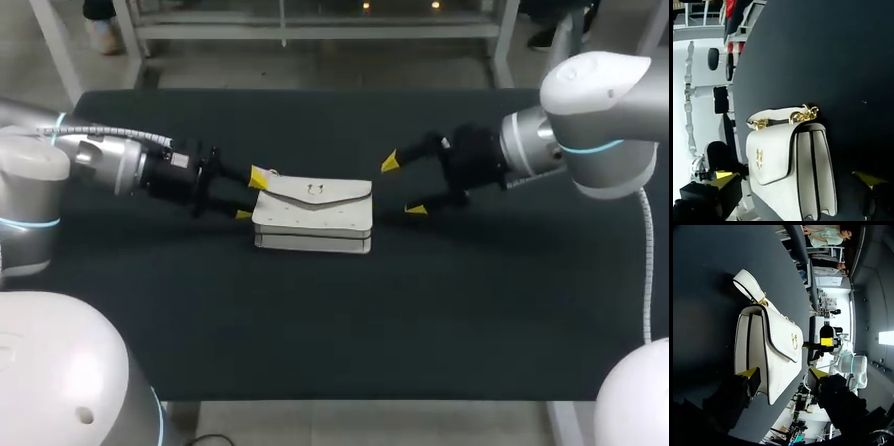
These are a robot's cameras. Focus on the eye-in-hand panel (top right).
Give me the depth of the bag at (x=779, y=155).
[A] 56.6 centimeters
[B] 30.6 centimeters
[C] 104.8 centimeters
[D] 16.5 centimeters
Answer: [D] 16.5 centimeters
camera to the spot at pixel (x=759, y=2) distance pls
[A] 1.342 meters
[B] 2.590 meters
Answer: [A] 1.342 meters
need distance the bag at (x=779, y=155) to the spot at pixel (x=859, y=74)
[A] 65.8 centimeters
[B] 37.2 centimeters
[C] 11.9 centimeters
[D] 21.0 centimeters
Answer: [C] 11.9 centimeters
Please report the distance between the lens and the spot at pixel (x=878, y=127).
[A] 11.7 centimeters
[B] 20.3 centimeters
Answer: [A] 11.7 centimeters
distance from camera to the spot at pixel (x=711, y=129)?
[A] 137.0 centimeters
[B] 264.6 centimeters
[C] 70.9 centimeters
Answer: [B] 264.6 centimeters
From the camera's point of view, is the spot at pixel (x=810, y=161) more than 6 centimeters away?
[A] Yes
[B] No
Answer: [A] Yes
